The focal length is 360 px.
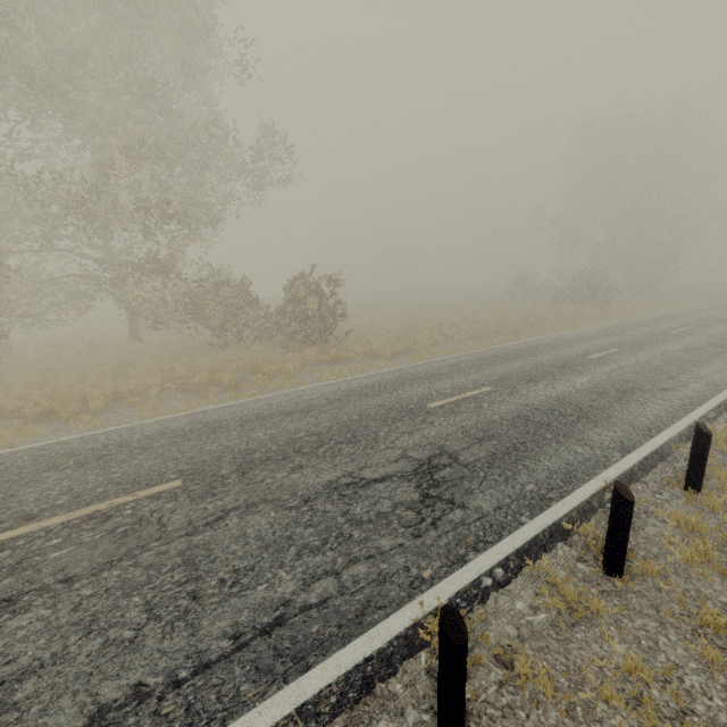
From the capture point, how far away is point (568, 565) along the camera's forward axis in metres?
4.02

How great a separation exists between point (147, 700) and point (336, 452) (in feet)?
12.8

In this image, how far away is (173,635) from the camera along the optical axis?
3238 millimetres

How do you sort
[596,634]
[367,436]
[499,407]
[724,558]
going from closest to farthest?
[596,634], [724,558], [367,436], [499,407]

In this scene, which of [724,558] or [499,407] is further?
[499,407]

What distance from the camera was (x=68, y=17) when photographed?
11.8 metres

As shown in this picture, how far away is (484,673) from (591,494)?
3.15 meters

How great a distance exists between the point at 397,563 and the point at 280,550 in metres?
1.34

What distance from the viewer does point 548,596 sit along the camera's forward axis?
3.67 meters

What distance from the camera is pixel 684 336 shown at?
15336mm

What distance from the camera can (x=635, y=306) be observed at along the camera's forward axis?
93.6ft

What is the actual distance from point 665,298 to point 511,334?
24494mm

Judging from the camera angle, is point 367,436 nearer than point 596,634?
No

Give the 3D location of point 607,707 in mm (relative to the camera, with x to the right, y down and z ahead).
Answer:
(1875, 2644, 2797)

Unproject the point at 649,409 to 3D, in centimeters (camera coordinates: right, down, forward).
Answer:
(628, 101, 798)

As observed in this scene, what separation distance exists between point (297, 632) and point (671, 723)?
2946mm

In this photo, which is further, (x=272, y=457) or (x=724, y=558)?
(x=272, y=457)

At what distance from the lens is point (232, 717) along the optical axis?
2668 millimetres

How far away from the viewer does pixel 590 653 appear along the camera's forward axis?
3.07 m

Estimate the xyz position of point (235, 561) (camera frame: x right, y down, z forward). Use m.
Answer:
(-1.42, 2.20, 4.03)

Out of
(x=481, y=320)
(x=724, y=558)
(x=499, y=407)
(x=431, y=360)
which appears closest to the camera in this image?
(x=724, y=558)

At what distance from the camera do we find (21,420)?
8664 mm
